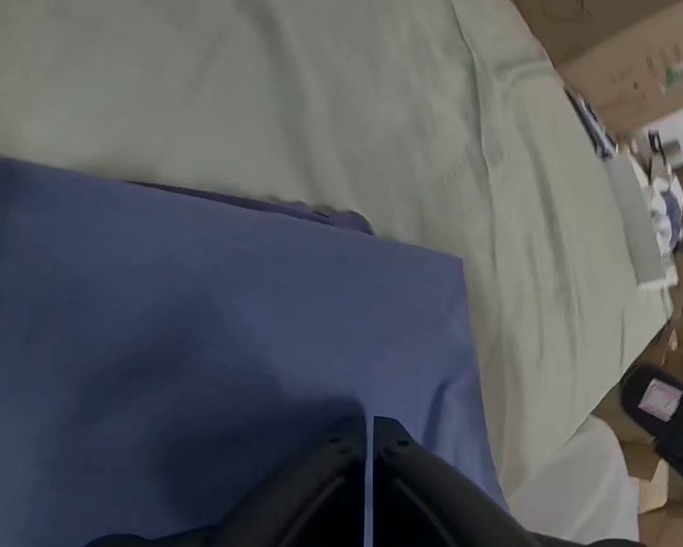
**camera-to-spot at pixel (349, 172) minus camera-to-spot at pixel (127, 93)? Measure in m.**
0.057 m.

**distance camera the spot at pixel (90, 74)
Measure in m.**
0.119 m.

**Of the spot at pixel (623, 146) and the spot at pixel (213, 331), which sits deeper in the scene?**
The spot at pixel (623, 146).

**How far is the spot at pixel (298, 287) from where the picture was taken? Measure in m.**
0.150 m.

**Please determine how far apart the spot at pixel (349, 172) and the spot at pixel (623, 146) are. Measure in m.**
1.060 m.

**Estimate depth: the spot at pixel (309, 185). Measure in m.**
0.170 m.

